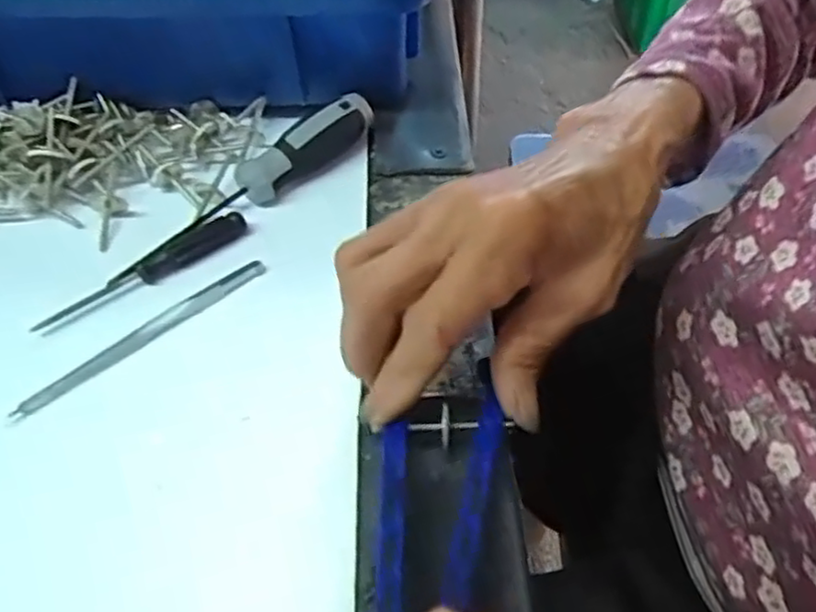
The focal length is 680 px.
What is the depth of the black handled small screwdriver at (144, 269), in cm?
29.7
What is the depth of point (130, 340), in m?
0.274
